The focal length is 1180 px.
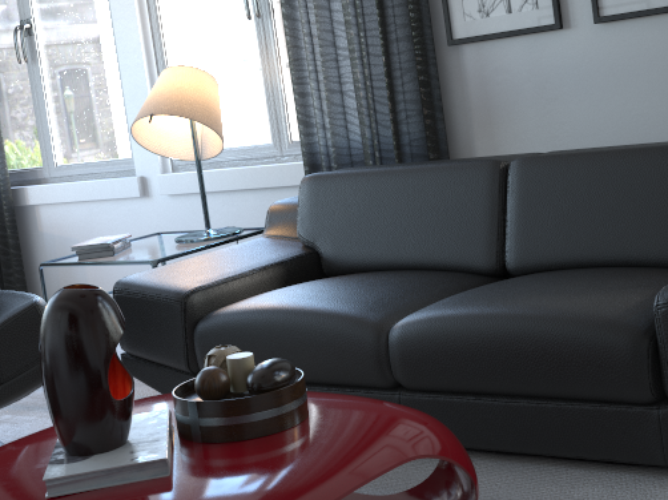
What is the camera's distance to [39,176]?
18.0ft

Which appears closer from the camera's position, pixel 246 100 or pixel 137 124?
pixel 137 124

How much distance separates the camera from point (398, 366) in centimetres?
272

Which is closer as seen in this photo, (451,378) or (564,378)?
(564,378)

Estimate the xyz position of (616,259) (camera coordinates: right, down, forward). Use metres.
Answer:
(0.70, 0.02, 2.94)

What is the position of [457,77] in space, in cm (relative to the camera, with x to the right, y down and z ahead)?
(42, -59, 399)

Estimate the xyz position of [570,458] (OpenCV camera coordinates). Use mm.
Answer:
(514, 450, 2603)

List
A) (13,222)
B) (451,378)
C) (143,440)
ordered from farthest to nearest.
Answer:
1. (13,222)
2. (451,378)
3. (143,440)

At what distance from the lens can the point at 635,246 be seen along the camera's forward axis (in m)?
2.91

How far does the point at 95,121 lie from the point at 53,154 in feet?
1.03

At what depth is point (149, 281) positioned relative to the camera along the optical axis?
10.7 ft

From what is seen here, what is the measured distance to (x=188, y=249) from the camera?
395 cm

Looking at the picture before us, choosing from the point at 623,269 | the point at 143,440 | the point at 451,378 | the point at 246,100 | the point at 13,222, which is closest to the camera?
the point at 143,440

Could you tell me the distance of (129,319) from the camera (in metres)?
3.26

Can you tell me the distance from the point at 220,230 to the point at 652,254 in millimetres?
1759

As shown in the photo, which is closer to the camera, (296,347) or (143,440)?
(143,440)

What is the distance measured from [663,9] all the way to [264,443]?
2102 millimetres

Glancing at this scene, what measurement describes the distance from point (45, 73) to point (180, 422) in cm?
359

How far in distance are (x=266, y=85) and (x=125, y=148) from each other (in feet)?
2.96

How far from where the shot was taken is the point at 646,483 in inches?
94.6

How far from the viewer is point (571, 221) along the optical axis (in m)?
3.03

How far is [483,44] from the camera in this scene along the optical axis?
153 inches

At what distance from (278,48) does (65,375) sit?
2721 millimetres
